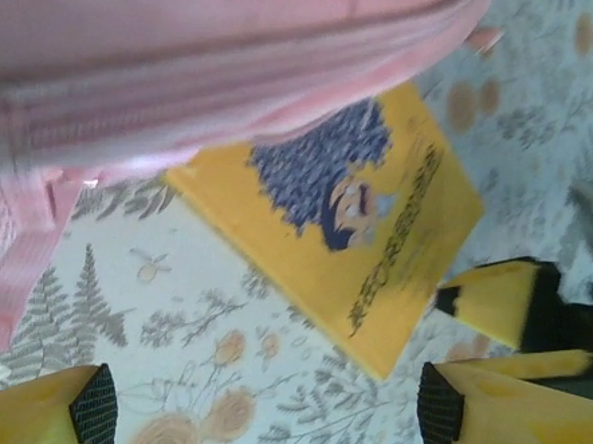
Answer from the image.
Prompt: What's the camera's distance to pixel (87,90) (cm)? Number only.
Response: 9.1

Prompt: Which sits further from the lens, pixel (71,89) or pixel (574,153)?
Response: pixel (574,153)

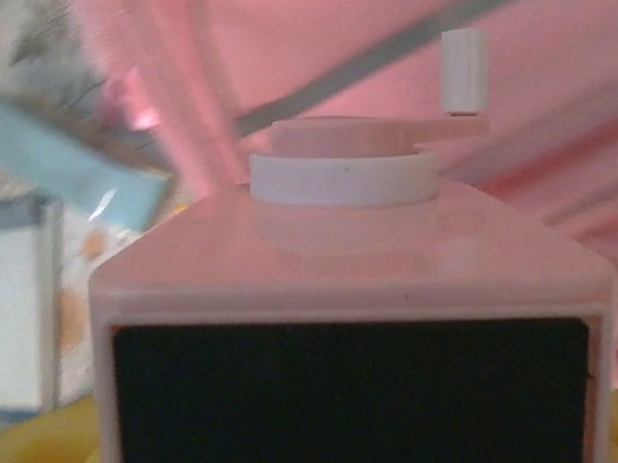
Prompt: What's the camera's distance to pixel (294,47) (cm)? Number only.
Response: 21.4

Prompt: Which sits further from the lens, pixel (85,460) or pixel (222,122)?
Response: pixel (222,122)

